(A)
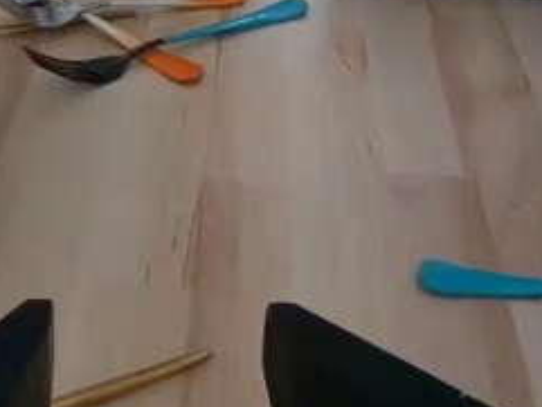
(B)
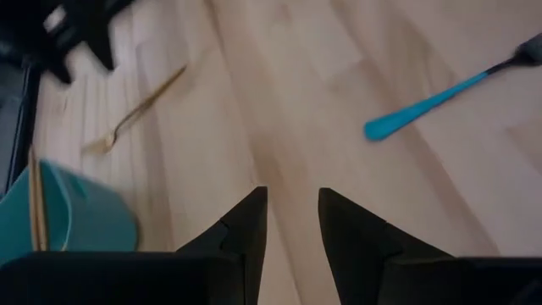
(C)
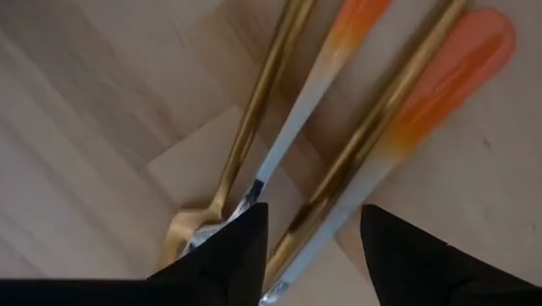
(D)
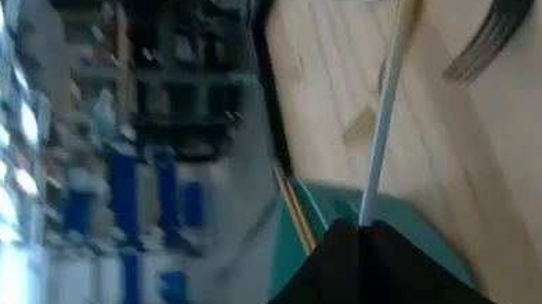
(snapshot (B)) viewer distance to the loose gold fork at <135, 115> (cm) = 37.5
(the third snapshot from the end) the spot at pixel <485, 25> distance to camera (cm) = 22.3
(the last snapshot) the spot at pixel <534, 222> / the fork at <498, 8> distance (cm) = 11.2
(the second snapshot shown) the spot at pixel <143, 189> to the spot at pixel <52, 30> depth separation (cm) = 13.1
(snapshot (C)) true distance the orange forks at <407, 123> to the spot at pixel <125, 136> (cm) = 9.5
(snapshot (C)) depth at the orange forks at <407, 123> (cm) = 10.2
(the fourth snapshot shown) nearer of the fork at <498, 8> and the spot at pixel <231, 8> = fork at <498, 8>
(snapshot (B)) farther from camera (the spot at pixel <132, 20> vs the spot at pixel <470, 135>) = spot at pixel <132, 20>
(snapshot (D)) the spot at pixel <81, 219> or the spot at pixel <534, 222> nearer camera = spot at pixel <534, 222>
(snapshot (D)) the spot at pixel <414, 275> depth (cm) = 7.1
